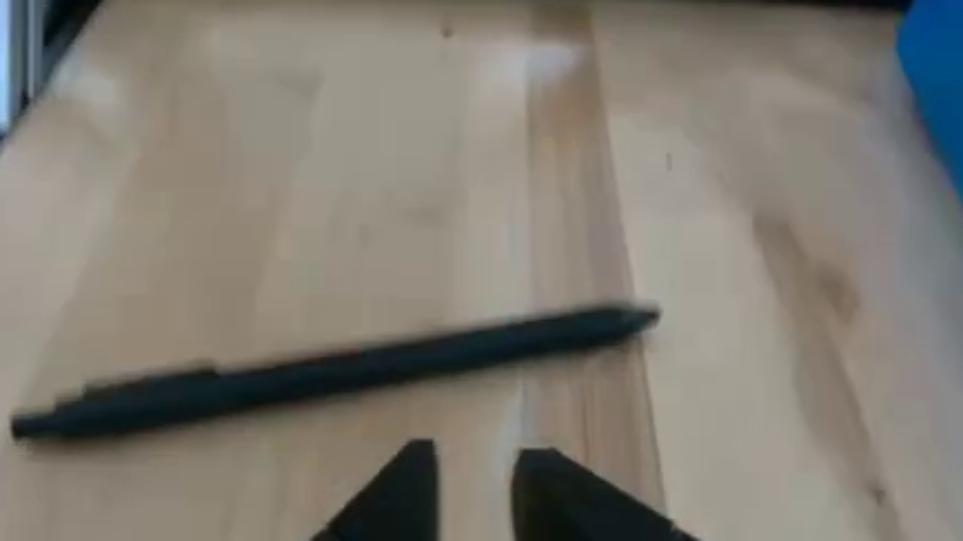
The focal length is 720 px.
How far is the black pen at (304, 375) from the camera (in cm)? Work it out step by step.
Real span ≈ 14.5 cm
Edges: (13, 425), (658, 315)
Span in the image = sqrt((658 - 13)^2 + (425 - 315)^2) = 654 px
Distance = focal length * real span / span in the image = 720 * 14.5 / 654 = 16.0 cm
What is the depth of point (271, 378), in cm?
15.6
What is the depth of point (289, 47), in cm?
25.1
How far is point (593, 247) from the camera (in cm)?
19.2
